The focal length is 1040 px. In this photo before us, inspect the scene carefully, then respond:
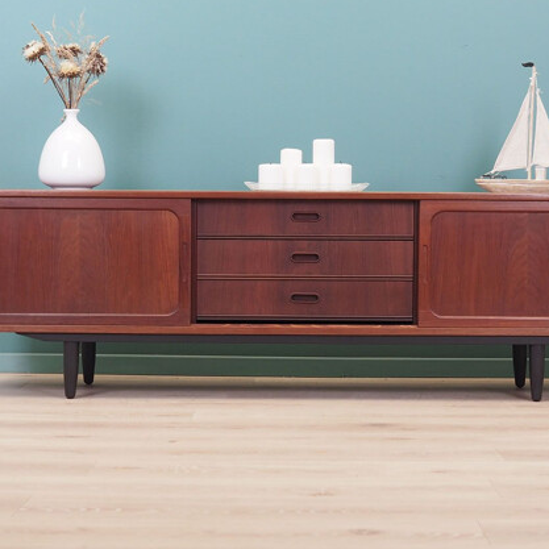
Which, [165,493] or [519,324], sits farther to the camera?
[519,324]

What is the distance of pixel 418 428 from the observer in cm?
261

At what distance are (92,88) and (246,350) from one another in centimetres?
100

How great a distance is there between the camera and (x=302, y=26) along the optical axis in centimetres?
338

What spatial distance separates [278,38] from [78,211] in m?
0.91

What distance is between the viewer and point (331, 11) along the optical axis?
3.37 meters

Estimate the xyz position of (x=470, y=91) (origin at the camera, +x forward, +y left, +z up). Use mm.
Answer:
(3369, -641, 598)

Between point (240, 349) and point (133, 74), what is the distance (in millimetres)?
969

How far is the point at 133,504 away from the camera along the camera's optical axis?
1.90 metres

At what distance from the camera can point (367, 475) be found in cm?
211

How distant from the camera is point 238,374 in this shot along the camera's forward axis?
344cm

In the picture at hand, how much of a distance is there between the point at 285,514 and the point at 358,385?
4.89ft

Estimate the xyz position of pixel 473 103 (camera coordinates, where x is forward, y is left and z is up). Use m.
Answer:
(3.37, -0.65, 0.56)

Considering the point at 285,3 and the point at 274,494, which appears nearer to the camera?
the point at 274,494

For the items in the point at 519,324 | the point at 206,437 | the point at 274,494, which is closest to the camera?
the point at 274,494

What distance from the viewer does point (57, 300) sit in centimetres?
299

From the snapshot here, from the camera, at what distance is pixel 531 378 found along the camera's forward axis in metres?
3.04

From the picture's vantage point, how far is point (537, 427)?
263 centimetres

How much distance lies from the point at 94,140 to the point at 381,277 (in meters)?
0.98

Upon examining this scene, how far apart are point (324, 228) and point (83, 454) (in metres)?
1.03

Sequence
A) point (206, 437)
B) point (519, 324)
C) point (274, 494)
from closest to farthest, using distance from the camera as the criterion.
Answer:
point (274, 494) → point (206, 437) → point (519, 324)

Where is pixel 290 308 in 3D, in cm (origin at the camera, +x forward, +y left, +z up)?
(299, -5, -10)

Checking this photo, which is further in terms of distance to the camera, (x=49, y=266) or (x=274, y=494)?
(x=49, y=266)
